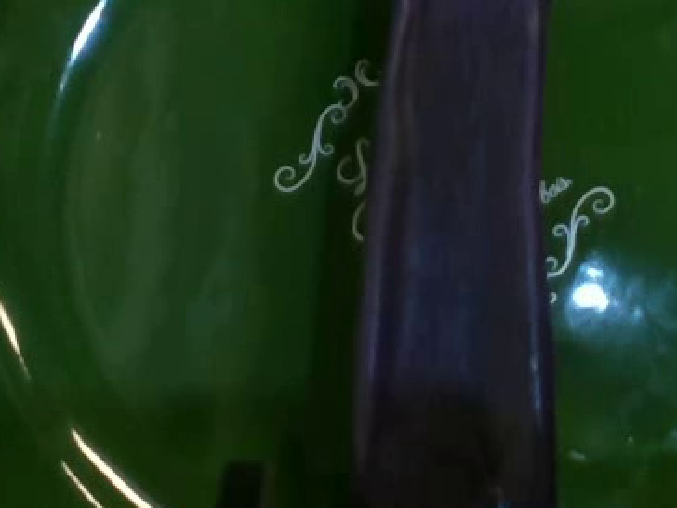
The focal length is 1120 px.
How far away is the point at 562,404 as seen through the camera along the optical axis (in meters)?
0.229

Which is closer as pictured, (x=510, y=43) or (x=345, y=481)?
(x=510, y=43)

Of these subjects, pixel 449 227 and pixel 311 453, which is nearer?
pixel 449 227

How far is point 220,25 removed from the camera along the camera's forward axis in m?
0.241

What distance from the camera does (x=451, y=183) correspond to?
7.95 inches

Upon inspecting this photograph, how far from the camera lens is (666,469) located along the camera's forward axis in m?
0.226

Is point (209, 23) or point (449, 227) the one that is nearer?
point (449, 227)

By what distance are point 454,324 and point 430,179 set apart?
26mm

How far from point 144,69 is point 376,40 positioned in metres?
0.050

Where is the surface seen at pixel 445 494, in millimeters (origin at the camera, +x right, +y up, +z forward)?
(19, -42, 195)

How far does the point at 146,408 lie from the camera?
0.233m

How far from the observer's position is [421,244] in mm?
201

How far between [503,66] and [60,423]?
0.113 meters

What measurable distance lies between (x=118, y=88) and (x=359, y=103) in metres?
0.052

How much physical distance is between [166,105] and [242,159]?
0.020 m

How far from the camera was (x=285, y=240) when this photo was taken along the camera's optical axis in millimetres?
237

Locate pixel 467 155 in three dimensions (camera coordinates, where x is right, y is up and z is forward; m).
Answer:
(0.023, 0.018, 0.202)

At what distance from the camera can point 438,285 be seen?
0.654 feet

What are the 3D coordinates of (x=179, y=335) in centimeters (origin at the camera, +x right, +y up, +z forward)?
(-3.3, -1.7, 23.5)

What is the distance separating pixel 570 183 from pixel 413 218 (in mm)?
48

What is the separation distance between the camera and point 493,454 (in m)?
0.195
